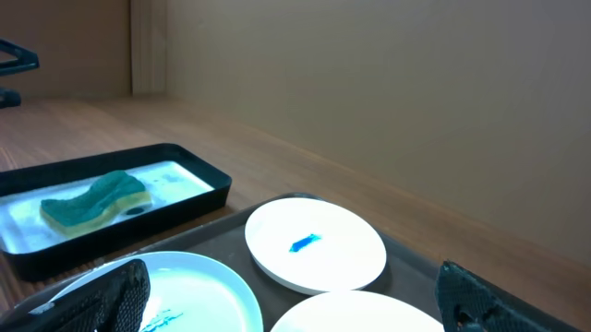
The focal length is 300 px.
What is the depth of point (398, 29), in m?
0.57
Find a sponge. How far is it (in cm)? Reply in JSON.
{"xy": [75, 216], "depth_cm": 34.5}
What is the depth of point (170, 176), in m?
0.51
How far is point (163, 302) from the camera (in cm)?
28.7
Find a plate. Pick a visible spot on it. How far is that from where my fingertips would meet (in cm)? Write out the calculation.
Where the fingertips would meet: at (292, 274), depth ≈ 9.5 cm
Plate: at (317, 248), depth ≈ 39.8 cm
Forward = object depth - fingertip depth = 39.8 - 9.5 = 30.3 cm
Right of the fingertips ≈ 3.3 cm
Down from the fingertips ≈ 7.6 cm
Total distance = sqrt(forward^2 + right^2 + down^2) = sqrt(30.3^2 + 3.3^2 + 7.6^2) = 31.4 cm
